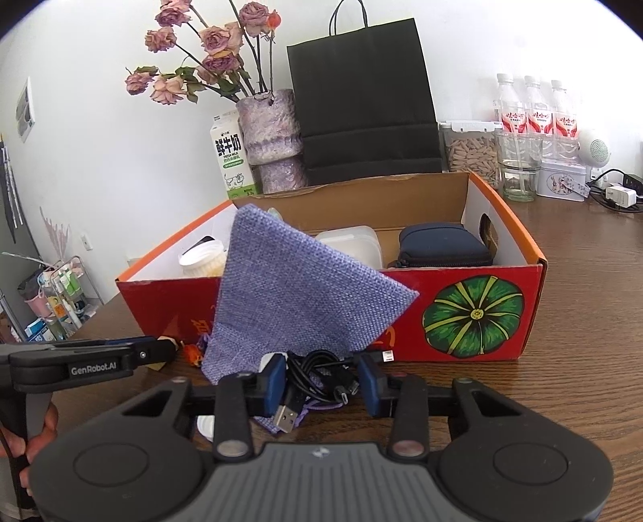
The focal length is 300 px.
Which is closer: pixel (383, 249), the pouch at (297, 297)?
The pouch at (297, 297)
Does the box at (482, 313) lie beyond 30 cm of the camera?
No
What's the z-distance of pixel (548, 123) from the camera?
~37.8 cm
